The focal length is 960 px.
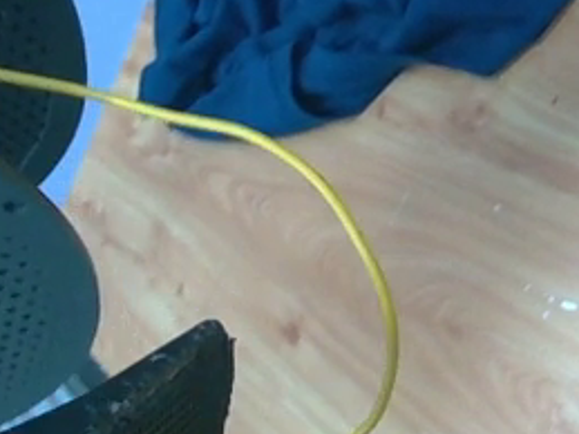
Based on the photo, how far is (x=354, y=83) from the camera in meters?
0.57

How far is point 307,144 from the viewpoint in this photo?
2.018 feet

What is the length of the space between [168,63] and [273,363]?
23.6 cm

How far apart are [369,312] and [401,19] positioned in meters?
0.16

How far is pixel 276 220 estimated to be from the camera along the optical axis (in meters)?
0.62

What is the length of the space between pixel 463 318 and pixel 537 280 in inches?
1.91

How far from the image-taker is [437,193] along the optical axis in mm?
516

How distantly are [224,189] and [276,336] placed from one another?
129mm

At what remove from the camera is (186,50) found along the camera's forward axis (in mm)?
688

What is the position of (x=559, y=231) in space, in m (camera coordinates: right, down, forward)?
(0.129, 0.007, 0.444)

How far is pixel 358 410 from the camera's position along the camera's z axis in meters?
0.52

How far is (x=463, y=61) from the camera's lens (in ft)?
1.66

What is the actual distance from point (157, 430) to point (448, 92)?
0.43 meters

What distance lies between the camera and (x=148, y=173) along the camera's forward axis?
765 mm

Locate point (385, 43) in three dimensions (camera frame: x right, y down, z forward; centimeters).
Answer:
(5.6, -9.8, 54.2)

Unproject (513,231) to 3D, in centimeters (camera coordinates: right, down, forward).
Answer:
(11.2, 0.7, 46.7)

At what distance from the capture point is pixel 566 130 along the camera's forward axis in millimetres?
455
